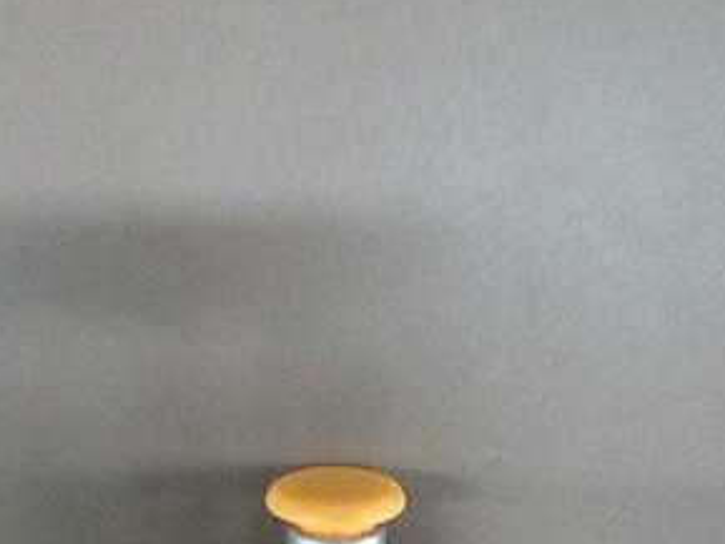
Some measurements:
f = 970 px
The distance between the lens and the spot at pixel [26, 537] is 29.4 centimetres.
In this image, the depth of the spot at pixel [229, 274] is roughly 28.9 centimetres.
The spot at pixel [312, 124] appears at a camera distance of 28.6 centimetres.
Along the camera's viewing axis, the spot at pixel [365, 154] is 28.7 centimetres out.
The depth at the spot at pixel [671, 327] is 28.7 centimetres.
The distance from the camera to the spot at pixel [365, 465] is 29.1 centimetres.
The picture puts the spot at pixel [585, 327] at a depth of 28.8 centimetres.
